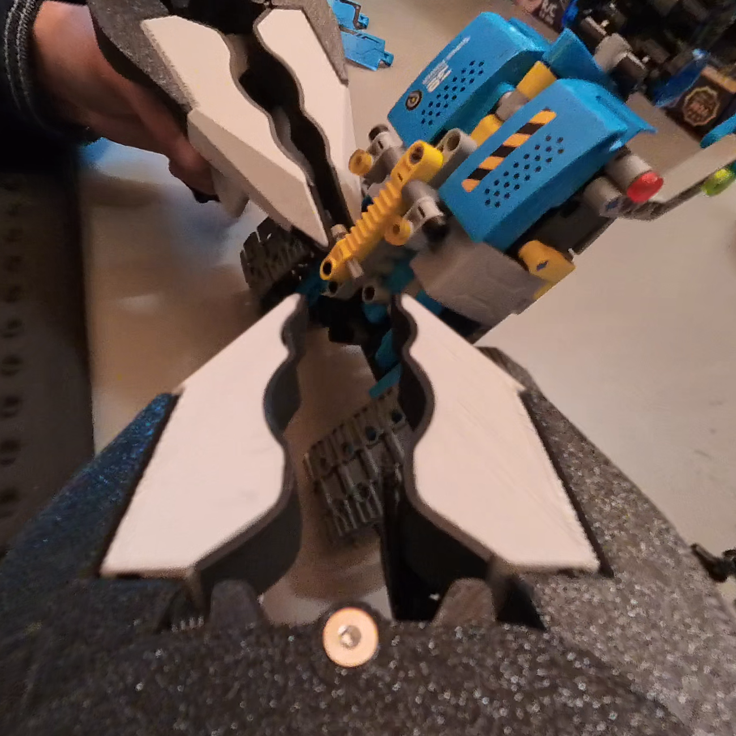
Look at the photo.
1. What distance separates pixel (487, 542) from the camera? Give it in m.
The depth of pixel (487, 542) is 0.067 m.
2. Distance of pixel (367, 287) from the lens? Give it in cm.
Pixel (367, 287) is at a depth of 16.1 cm.
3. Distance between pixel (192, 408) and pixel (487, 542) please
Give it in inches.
Measured point to point, pixel (192, 408) and pixel (487, 542) are 2.3 in apart.
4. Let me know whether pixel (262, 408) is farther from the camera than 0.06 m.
yes
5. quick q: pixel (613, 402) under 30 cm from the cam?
yes
